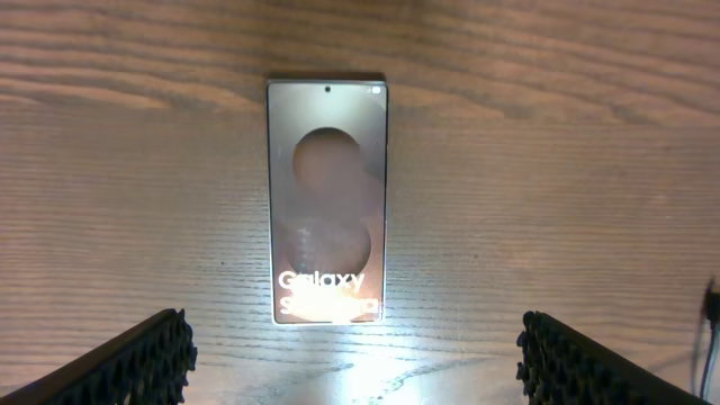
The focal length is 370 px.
[request] From where this photo was taken, how far away is point [485, 340]? Report lengths in cm.
[reply] 28.1
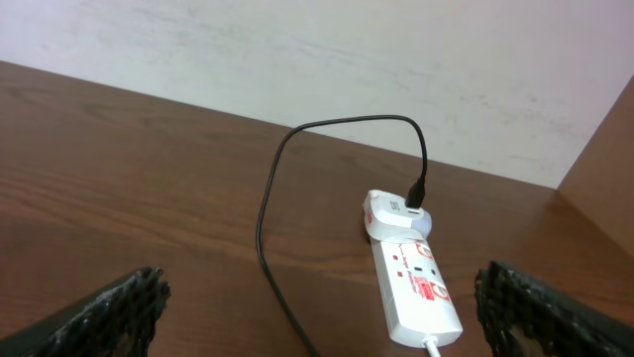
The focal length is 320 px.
[request] From where this photo was taken, how far away is point [44, 254]? Report lengths in cm.
[reply] 27.0
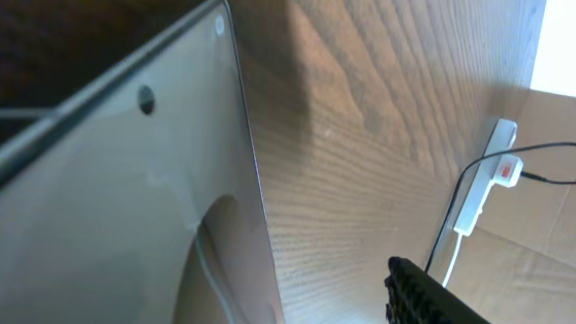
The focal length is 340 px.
[request] From where this photo was taken, how far away is point [434, 24]? Report lengths in cm.
[reply] 18.0
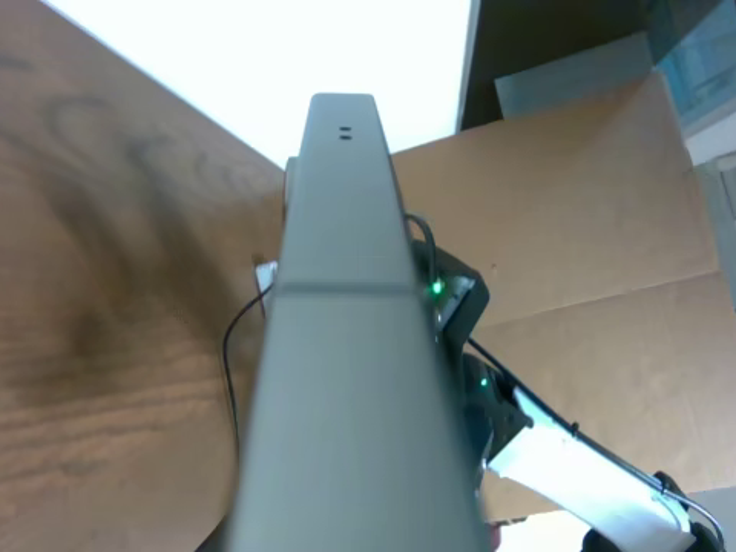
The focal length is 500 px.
[request] From where this photo was taken, how far away is point [649, 177]? Report lengths in cm.
[reply] 103.0
